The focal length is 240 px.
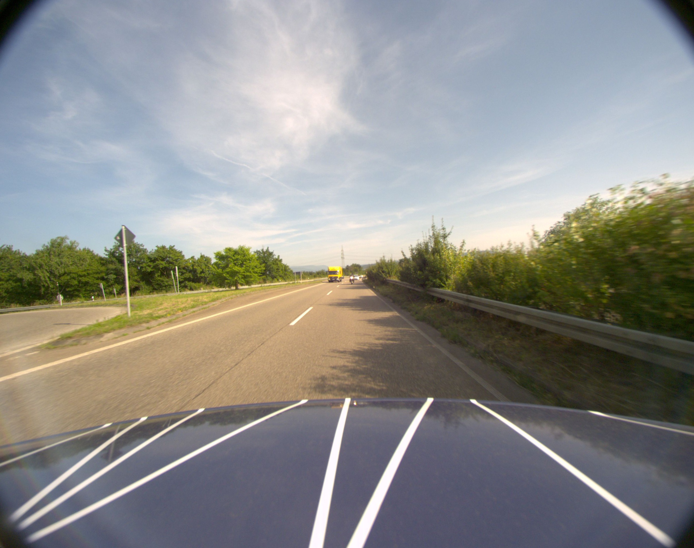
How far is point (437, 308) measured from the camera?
29.0 ft

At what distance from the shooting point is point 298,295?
19.8 meters

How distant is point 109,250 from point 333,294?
40.6m

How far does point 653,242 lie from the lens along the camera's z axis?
2.57m

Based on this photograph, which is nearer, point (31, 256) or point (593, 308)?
point (593, 308)

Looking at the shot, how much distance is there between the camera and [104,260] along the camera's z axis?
38.9 metres

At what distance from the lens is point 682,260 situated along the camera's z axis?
2248 mm

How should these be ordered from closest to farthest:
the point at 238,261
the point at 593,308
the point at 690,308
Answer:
the point at 690,308
the point at 593,308
the point at 238,261

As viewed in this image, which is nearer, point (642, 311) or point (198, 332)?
point (642, 311)

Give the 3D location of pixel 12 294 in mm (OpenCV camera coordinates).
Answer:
(-46322, 2405, 33652)

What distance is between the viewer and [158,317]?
9.55 metres

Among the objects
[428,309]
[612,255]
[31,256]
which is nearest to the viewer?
[612,255]

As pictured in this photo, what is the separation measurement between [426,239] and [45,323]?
67.3 feet

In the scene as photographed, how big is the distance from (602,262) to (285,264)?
6160 centimetres

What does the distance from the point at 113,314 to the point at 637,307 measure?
20.8 meters

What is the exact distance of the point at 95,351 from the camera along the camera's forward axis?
596 cm

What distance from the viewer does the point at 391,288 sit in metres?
19.9

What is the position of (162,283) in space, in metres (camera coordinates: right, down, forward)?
(-29.22, 1.10, 38.24)

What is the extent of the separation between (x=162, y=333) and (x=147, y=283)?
42.6 meters

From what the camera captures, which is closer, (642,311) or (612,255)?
(642,311)

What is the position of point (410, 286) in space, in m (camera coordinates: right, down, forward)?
(3.32, 0.55, 13.03)

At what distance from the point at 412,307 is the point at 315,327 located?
176 inches

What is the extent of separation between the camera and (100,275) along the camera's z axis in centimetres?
3541
